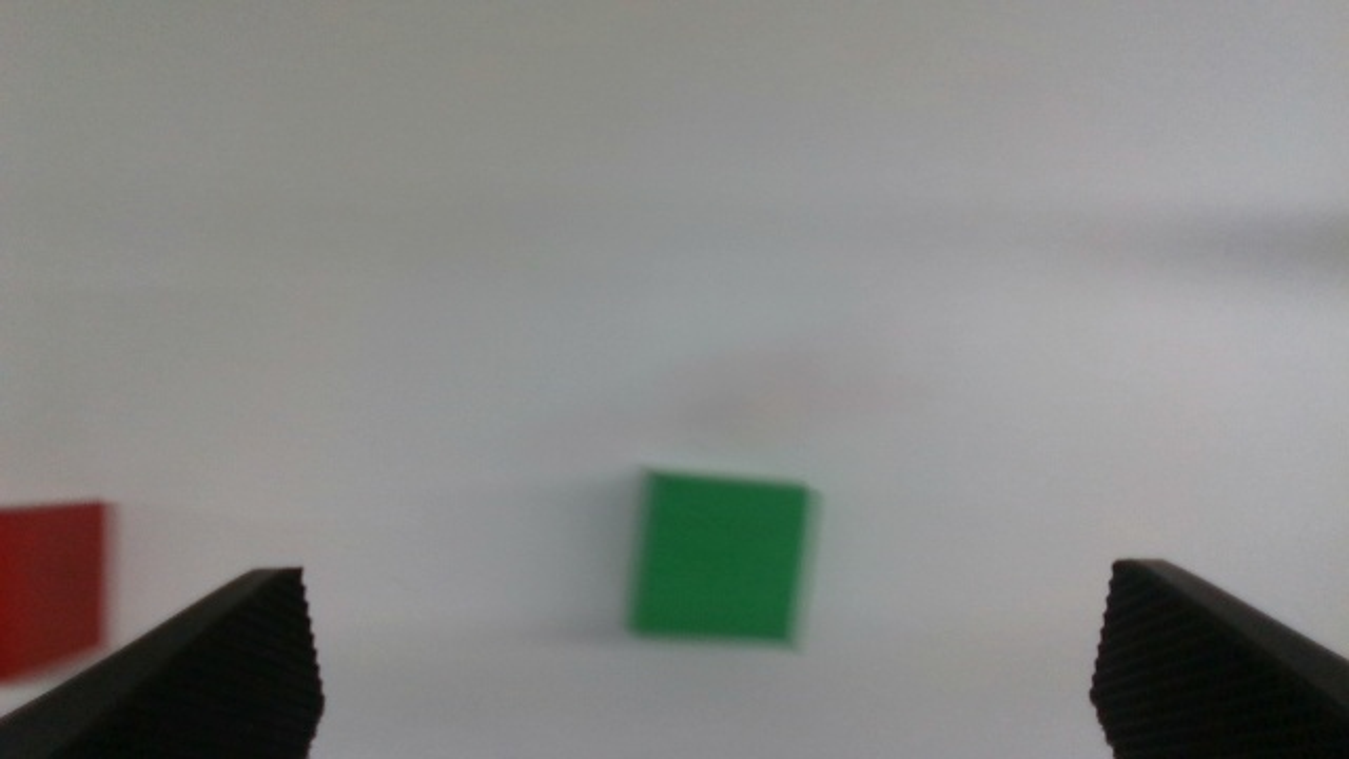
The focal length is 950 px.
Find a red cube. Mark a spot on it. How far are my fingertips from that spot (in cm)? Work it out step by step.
Where the fingertips would meet: pixel (719, 641), depth ≈ 11.9 cm
Red cube: pixel (53, 536), depth ≈ 28.7 cm
Forward = object depth - fingertip depth = 28.7 - 11.9 = 16.8 cm
Right of the fingertips ≈ -18.9 cm
Down from the fingertips ≈ 1.4 cm
Total distance = √(forward² + right² + down²) = √(16.8² + (-18.9)² + 1.4²) = 25.3 cm
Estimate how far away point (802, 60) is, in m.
0.350
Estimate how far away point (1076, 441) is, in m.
0.344
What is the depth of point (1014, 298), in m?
0.348
